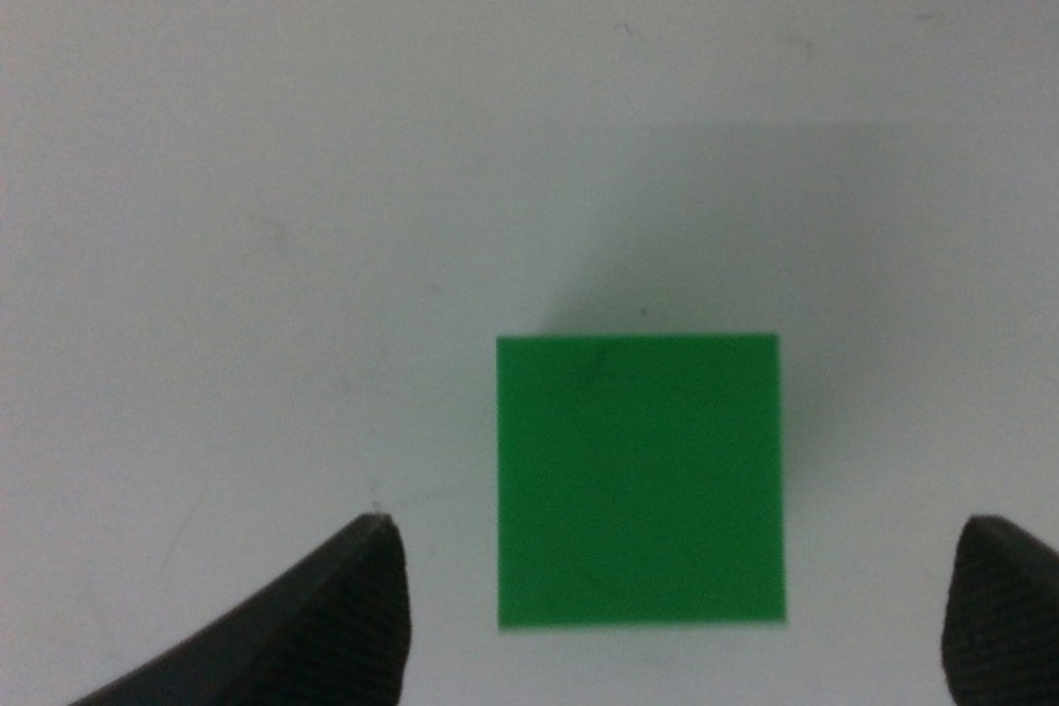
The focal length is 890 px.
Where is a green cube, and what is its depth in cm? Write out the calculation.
Position in the image: (638, 414)
Opposite edges: (635, 337), (641, 623)
Apparent span = sqrt((641 - 635)**2 + (623 - 337)**2) = 286 px
Physical span ~ 5.0 cm
Depth = focal length * physical span / apparent span = 890 * 5.0 / 286 = 15.6 cm
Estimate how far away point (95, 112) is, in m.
0.196
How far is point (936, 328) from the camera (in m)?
0.207
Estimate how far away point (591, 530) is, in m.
0.153
